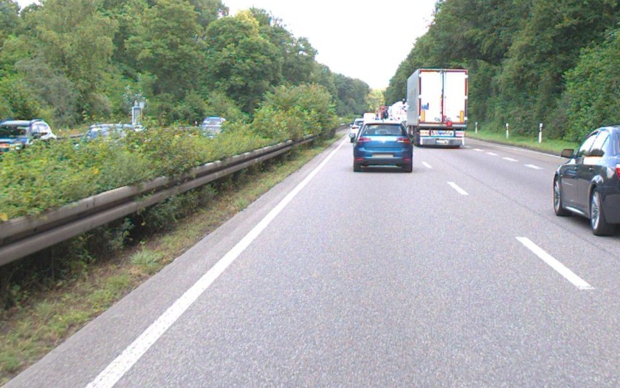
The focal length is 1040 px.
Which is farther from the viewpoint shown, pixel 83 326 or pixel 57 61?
pixel 57 61

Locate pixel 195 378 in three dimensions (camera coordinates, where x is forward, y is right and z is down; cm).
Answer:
(619, -66, 102)

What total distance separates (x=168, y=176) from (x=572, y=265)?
5317 millimetres

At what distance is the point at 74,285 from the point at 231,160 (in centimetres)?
1001

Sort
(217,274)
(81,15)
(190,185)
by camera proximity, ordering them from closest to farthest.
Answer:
(217,274)
(190,185)
(81,15)

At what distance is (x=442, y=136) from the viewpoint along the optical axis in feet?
174

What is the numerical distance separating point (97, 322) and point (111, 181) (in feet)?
11.6

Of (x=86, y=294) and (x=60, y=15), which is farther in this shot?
(x=60, y=15)

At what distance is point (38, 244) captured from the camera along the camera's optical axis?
8.30 m

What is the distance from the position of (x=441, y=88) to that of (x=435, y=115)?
140 centimetres

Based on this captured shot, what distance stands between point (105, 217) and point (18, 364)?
397cm

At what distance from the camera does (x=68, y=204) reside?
28.4 ft

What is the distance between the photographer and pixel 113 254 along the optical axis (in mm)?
11738

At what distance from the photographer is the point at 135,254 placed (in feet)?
37.2

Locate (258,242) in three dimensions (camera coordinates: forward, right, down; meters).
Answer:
(12.93, -0.64, 0.56)

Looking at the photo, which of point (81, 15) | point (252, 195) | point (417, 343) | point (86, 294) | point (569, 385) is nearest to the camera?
point (569, 385)

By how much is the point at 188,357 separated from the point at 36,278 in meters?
2.81

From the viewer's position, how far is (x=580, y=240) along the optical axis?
13.0m

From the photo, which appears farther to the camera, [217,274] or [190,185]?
[190,185]

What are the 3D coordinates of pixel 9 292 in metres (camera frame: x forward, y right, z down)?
(8.21, -2.29, 0.71)

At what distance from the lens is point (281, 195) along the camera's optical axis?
1996cm

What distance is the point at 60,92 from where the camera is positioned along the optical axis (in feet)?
240

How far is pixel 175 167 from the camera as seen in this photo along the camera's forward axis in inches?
535
